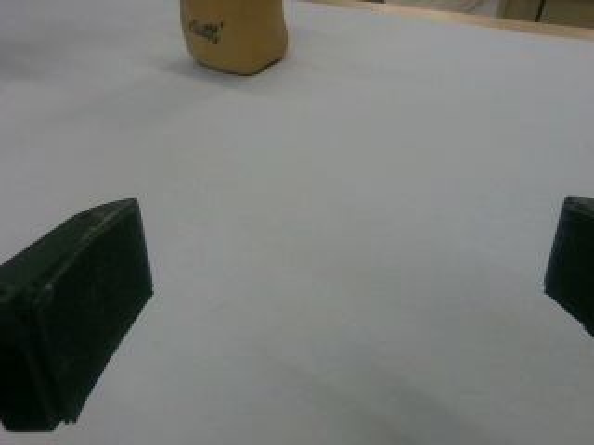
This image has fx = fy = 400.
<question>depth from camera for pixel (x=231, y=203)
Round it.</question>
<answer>21 cm</answer>
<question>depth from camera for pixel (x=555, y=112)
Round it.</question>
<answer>24 cm</answer>
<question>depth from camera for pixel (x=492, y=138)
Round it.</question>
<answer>22 cm</answer>
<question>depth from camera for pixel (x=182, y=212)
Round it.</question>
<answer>21 cm</answer>
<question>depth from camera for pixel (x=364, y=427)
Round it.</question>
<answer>12 cm</answer>
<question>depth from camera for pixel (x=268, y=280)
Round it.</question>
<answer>17 cm</answer>
